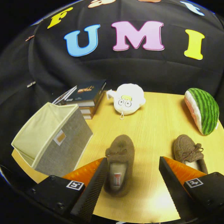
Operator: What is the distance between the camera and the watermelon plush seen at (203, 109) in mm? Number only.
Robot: 278
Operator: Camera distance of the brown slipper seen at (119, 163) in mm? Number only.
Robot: 210
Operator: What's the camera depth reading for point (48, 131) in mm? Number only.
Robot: 424
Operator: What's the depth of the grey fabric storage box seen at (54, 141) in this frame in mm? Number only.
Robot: 239
